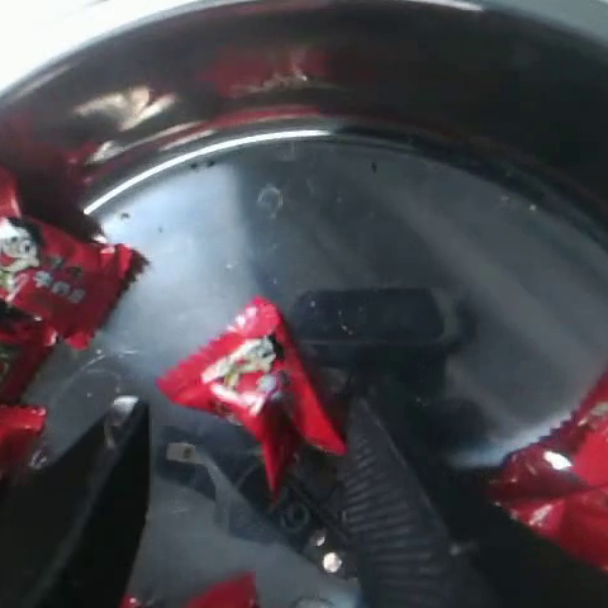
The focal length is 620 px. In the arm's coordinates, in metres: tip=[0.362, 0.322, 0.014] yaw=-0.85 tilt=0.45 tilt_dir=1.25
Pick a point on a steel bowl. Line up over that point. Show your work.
Steel bowl: at (231, 139)
Going straight down, the gripper lands at: (265, 427)
Error right in the picture: about -0.011 m
Error up in the picture: about 0.065 m
Picture right, in the arm's axes = (cos(yaw), sin(yaw)) = (cos(-0.85), sin(-0.85)) = (0.660, -0.751)
Picture up, in the arm's axes = (-sin(yaw), cos(yaw)) = (0.751, 0.660)
Move = error right * picture right + error up * picture up = -0.011 * (0.660, -0.751) + 0.065 * (0.751, 0.660) = (0.042, 0.051) m
New position = tip + move = (0.362, 0.322) + (0.042, 0.051) = (0.404, 0.373) m
Length of the move = sqrt(0.042^2 + 0.051^2) = 0.066 m
Lined up already (within 0.02 m)? 0.066 >= 0.02, so no
